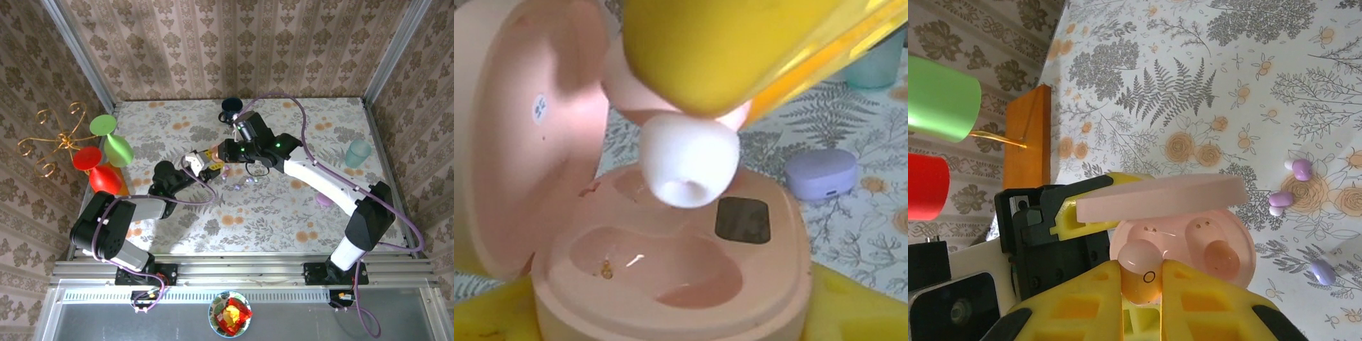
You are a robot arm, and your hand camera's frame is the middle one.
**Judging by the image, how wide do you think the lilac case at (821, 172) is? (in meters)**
I'd say 0.057 meters.

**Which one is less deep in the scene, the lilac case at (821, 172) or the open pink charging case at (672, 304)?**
The open pink charging case, I think.

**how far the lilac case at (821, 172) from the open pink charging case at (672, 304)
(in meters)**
Best guess: 0.362 meters.

